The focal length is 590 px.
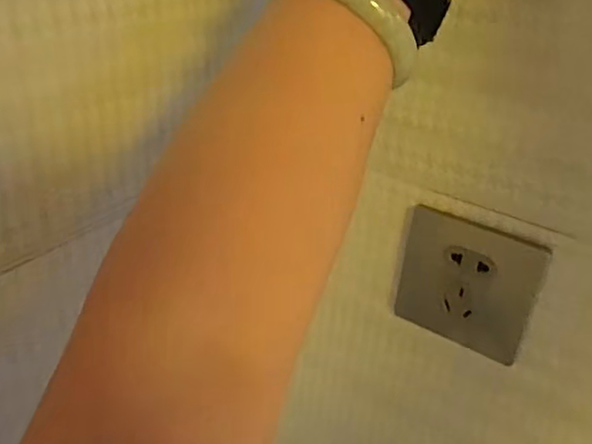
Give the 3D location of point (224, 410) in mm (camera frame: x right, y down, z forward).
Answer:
(-23, 60, 187)

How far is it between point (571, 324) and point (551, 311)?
13 millimetres

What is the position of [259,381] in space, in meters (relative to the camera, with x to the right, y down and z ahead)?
(-0.012, 0.053, 0.198)

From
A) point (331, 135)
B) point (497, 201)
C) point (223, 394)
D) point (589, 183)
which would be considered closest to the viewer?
point (223, 394)

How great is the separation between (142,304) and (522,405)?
0.306 meters

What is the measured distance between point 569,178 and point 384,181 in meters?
0.114

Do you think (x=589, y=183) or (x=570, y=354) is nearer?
(x=589, y=183)

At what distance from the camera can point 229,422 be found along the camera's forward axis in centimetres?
18.8

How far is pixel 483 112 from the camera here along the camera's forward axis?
0.345 meters

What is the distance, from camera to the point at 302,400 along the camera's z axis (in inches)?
21.00

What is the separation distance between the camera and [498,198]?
1.181 feet

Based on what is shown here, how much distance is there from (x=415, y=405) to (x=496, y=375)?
8.2 cm

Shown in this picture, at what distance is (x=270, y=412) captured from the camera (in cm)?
20.0

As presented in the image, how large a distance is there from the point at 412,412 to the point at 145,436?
338mm

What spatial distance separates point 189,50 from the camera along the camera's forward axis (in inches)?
13.01

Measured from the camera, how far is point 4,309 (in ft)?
0.927

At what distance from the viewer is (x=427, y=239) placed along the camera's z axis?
1.296 ft

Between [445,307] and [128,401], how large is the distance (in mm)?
273

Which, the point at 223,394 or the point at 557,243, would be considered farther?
the point at 557,243

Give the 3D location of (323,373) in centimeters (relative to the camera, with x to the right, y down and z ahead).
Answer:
(2.3, 12.9, 50.7)

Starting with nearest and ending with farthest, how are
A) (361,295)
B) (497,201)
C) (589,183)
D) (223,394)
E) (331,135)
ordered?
1. (223,394)
2. (331,135)
3. (589,183)
4. (497,201)
5. (361,295)

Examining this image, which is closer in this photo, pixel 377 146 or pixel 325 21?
pixel 325 21

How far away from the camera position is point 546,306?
0.368 meters
